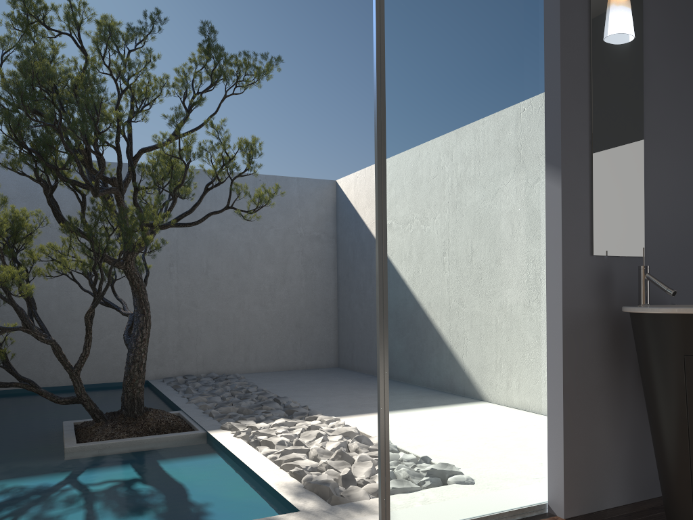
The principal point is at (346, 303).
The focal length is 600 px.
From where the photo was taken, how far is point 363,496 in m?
3.07

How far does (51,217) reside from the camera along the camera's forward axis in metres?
7.17

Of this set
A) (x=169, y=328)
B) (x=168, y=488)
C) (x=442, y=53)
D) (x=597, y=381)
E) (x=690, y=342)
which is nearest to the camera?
(x=690, y=342)

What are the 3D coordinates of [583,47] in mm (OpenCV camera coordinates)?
(1104, -1193, 2786)

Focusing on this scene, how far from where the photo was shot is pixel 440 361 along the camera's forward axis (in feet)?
8.46

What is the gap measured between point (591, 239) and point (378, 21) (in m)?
1.38

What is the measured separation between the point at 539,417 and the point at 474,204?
1049 mm

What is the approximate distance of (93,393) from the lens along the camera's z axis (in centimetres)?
693

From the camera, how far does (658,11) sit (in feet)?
9.88

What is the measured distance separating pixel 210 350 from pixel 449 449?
5.87m

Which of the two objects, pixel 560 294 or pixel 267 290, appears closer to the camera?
pixel 560 294

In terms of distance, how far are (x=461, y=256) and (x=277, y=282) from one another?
19.7ft

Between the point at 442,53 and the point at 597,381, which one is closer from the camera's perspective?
the point at 442,53

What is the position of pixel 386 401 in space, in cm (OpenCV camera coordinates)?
(16, 40, 245)

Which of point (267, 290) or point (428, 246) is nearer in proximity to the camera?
point (428, 246)

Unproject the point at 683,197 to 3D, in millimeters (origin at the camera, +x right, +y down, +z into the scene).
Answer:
(1749, -550, 3104)

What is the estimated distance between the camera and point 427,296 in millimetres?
2551

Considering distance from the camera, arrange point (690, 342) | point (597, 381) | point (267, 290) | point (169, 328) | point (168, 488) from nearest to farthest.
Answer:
point (690, 342) → point (597, 381) → point (168, 488) → point (169, 328) → point (267, 290)

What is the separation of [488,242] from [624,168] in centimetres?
83

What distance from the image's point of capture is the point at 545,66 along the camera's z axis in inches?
111

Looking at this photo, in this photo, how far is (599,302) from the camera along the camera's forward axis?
2.84 meters

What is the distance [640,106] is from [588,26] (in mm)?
475

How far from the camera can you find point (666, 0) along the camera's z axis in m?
3.04
